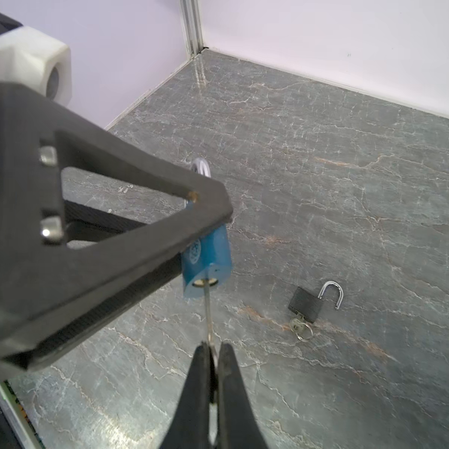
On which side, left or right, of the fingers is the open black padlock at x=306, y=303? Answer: right
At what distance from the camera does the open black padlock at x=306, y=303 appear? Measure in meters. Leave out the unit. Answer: 0.303
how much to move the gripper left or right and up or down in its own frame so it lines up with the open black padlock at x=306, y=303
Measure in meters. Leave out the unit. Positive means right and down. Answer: 0.118, 0.137
